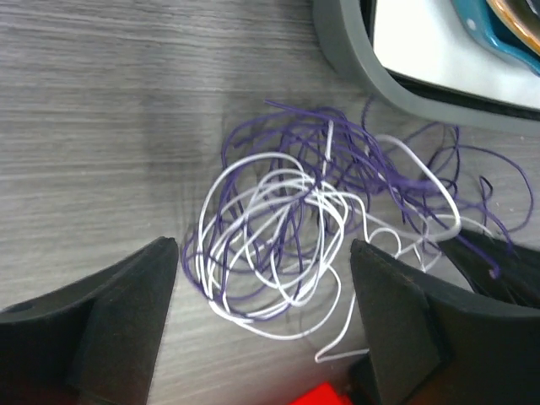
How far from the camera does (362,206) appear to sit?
0.232 meters

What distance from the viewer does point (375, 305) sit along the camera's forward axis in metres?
0.116

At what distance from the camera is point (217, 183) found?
0.196 metres

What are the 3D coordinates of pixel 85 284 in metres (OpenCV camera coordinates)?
(-0.050, 0.022, 0.089)

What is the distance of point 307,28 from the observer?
189 millimetres

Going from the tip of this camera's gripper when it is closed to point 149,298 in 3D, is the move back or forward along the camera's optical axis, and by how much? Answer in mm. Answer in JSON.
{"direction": "back", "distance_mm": 36}

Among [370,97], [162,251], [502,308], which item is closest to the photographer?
[502,308]

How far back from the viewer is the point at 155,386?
0.219 meters

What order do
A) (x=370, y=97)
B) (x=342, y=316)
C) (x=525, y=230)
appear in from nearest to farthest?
(x=370, y=97) → (x=342, y=316) → (x=525, y=230)

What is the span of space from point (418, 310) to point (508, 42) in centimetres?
17.1

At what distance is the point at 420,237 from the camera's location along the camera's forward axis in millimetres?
265

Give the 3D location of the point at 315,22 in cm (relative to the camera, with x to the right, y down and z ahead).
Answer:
(2.4, -9.8, 17.7)

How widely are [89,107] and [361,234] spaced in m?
0.190

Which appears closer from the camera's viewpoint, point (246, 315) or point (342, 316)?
point (246, 315)

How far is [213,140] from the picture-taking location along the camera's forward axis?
189 millimetres

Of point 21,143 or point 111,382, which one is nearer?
point 111,382

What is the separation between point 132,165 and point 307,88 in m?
0.110

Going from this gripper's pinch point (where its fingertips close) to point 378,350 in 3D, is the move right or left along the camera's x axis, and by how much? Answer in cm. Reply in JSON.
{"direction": "right", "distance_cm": 4.0}

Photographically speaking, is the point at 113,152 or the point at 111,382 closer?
the point at 111,382

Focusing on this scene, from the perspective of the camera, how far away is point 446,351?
70mm

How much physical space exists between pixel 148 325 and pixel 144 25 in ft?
0.459

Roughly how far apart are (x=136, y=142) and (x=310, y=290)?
15.4cm

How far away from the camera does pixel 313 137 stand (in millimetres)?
209

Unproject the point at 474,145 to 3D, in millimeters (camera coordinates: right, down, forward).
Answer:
(160, -46, 258)

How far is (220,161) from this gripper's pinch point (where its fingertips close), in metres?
0.067

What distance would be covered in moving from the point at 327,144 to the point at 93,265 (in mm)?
156

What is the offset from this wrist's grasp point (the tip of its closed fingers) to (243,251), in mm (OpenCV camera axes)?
(-14, 13, 66)
